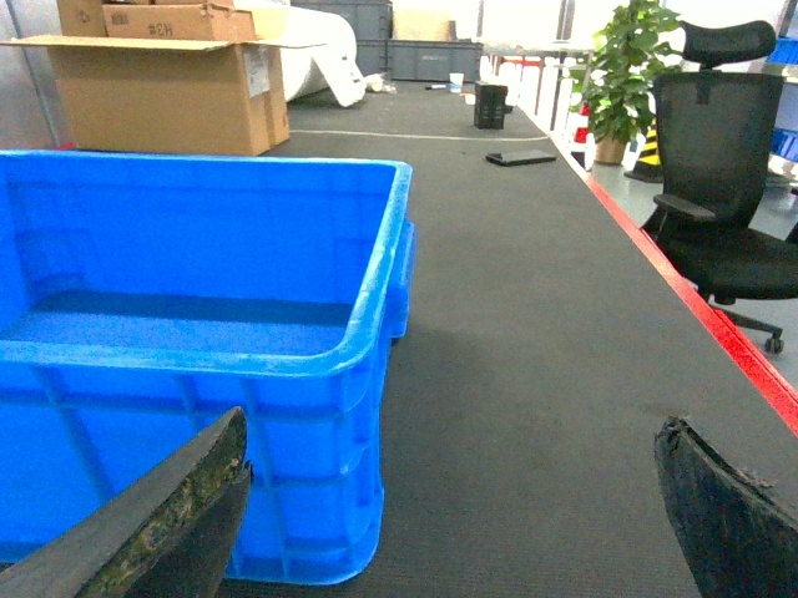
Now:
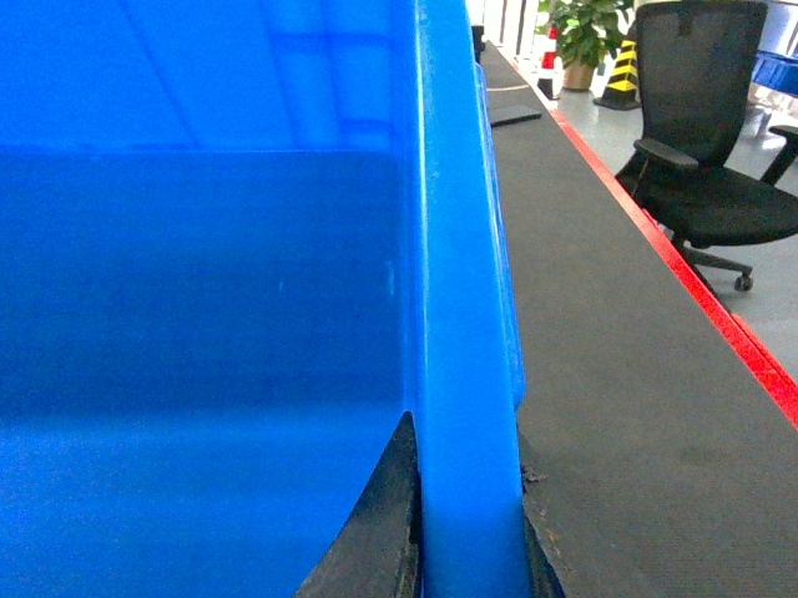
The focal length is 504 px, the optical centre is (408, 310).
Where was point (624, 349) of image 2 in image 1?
[603, 328]
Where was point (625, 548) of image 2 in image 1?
[575, 470]
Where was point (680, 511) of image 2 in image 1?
[634, 447]
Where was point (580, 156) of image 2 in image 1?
[587, 189]
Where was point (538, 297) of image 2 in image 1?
[527, 287]
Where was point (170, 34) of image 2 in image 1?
out of view
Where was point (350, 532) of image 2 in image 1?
on the gripper
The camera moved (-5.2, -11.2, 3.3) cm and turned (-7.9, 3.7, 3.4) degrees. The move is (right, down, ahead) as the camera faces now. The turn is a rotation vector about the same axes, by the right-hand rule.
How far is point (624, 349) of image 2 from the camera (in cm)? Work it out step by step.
Match in image 1: (603, 328)
Lens distortion: small
Without the rotation = (603, 328) rotated by (7.9, -3.7, -3.4) degrees = (566, 248)
Disparity in y = 248 - 349 = -101 px
Pixels from centre = 248 - 310 = -62 px
Depth = (focal length · move down - pixels from centre · move ahead) / disparity = (504 · (-11.2) - (-62) · 3.3) / (-101) = (-5644.8 - (-204.6)) / (-101) = -5440.2 / (-101) = 53.9 cm
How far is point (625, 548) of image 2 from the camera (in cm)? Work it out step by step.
Match in image 1: (575, 470)
Lens distortion: small
Without the rotation = (575, 470) rotated by (7.9, -3.7, -3.4) degrees = (542, 385)
Disparity in y = 385 - 548 = -163 px
Pixels from centre = 385 - 310 = 75 px
Depth = (focal length · move down - pixels from centre · move ahead) / disparity = (504 · (-11.2) - 75 · 3.3) / (-163) = (-5644.8 - 247.5) / (-163) = -5892.3 / (-163) = 36.1 cm
